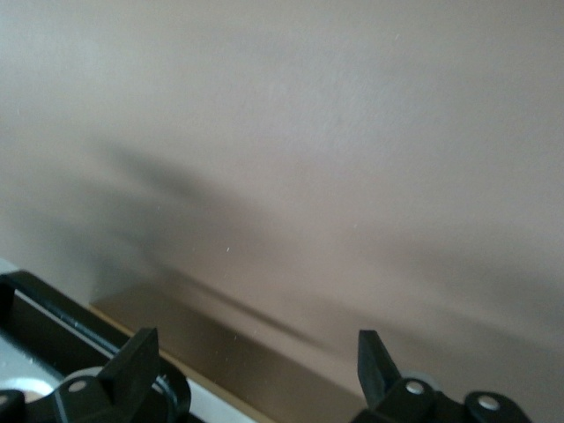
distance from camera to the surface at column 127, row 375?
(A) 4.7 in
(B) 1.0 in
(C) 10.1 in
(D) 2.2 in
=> (A) 4.7 in
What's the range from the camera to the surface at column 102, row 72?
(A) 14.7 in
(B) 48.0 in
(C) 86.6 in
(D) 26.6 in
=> (A) 14.7 in
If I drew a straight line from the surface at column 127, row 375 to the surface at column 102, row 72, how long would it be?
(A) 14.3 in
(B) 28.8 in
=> (A) 14.3 in
